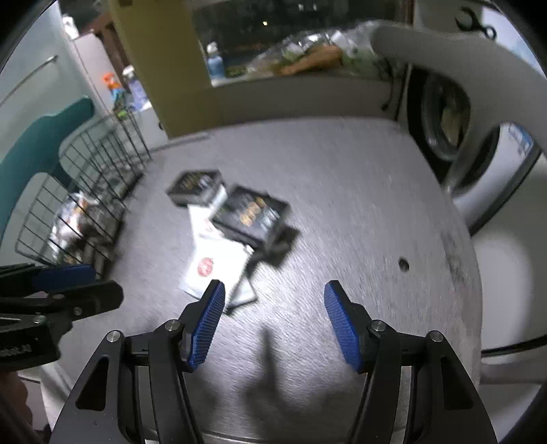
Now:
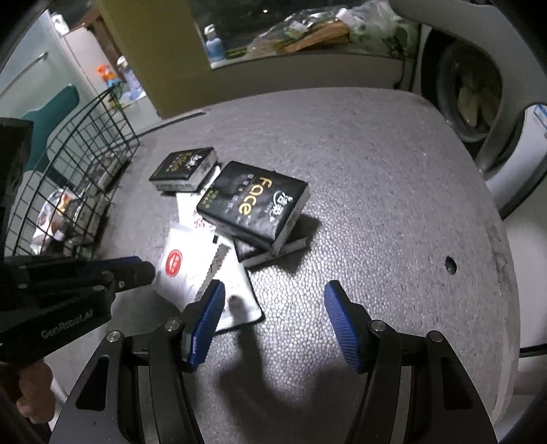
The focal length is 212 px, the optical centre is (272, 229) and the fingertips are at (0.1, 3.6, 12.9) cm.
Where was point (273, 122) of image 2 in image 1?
[267, 150]
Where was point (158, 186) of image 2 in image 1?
[173, 199]
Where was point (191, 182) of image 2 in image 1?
[202, 197]
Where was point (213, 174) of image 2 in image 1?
[220, 192]
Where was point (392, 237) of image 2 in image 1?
[355, 243]
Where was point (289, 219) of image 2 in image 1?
[276, 229]
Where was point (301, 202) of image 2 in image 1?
[285, 217]
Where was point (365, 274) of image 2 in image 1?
[332, 268]
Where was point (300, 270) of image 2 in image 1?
[283, 265]
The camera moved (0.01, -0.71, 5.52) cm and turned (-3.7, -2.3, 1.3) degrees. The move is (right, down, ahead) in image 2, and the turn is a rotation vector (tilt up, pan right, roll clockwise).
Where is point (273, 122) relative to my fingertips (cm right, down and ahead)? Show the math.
Match in image 1: (267, 150)
Lens distortion: too large to triangulate
Estimated depth ≈ 21.6 cm
Right of the camera ≈ 0.1 cm
Down from the camera ≈ -11.9 cm
Offset = (right, down, depth) - fingertips = (0.1, -11.9, 21.6) - (0.1, 3.6, 12.9) = (0.0, -15.5, 8.7) cm
Would the fingertips close on that exact spot? no
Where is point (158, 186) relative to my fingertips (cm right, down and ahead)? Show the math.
Match in image 1: (173, 199)
Lens distortion: too large to triangulate
Estimated depth ≈ 18.4 cm
Right of the camera ≈ -11.2 cm
Down from the camera ≈ -4.2 cm
Offset = (right, down, depth) - fingertips = (-11.2, -4.2, 18.4) - (0.1, 3.6, 12.9) = (-11.3, -7.8, 5.5) cm
Would the fingertips close on that exact spot? no
